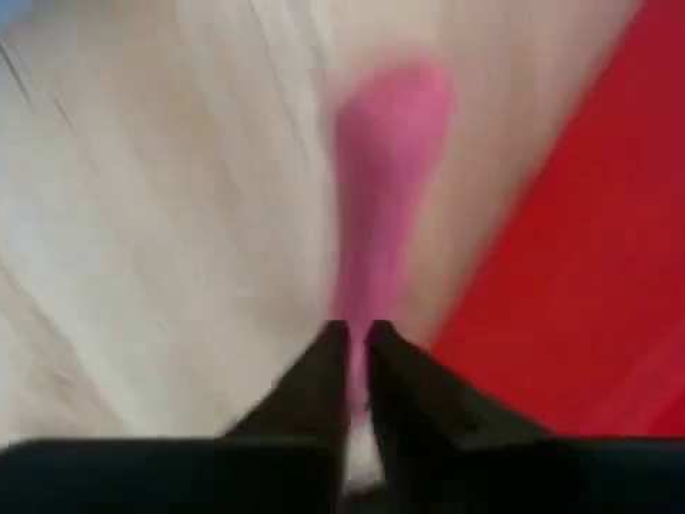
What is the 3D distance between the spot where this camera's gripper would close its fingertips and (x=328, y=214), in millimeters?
96

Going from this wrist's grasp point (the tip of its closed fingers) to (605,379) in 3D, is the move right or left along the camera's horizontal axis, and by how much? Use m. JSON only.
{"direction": "right", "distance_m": 0.091}

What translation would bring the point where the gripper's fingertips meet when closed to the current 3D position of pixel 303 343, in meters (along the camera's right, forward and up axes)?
(-0.022, 0.121, -0.024)

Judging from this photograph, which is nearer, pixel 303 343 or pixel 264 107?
pixel 264 107

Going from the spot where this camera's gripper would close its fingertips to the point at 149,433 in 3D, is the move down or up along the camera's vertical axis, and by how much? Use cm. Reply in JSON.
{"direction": "down", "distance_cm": 7.0}

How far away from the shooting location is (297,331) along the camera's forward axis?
0.225 meters

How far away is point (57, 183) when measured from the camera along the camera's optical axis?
5.98 inches

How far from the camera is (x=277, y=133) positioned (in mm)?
171

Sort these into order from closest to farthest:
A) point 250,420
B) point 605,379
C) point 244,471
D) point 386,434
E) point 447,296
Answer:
point 244,471 < point 250,420 < point 386,434 < point 605,379 < point 447,296

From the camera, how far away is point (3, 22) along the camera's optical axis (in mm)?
125

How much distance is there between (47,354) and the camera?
0.183 metres

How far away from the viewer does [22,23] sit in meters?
0.127

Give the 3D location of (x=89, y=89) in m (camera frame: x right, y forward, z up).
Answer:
(-0.081, 0.141, 0.054)

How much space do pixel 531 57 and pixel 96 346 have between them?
8.56 inches

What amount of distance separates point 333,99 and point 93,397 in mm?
168

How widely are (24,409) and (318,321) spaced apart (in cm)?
13.8

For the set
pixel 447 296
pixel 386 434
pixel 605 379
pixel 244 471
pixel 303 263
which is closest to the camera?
pixel 244 471

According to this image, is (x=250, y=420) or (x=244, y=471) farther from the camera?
(x=250, y=420)

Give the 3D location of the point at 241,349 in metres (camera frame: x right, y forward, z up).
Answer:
(-0.048, 0.218, -0.044)

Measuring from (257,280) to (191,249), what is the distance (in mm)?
33

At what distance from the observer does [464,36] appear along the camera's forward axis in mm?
178

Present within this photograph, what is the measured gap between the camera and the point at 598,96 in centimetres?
20.7

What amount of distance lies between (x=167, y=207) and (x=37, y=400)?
0.359ft

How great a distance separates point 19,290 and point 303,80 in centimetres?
13.3

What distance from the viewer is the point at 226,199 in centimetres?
17.7

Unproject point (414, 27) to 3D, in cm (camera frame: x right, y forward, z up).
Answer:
(2.6, 17.0, 8.3)
